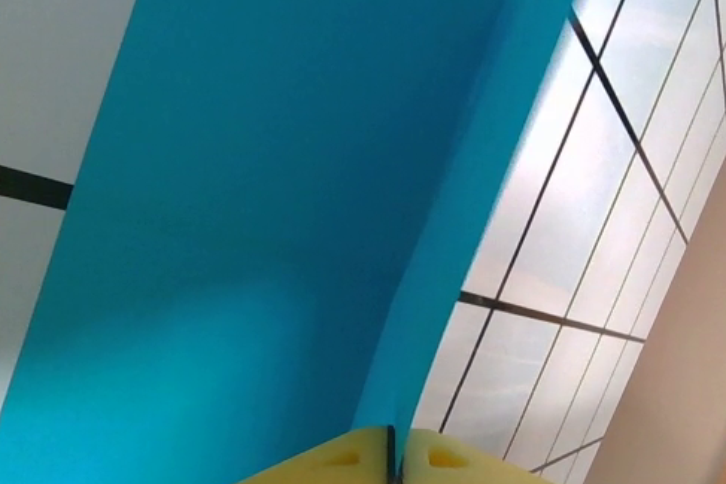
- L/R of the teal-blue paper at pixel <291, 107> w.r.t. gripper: Left
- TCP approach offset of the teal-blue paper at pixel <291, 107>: 0.044 meters
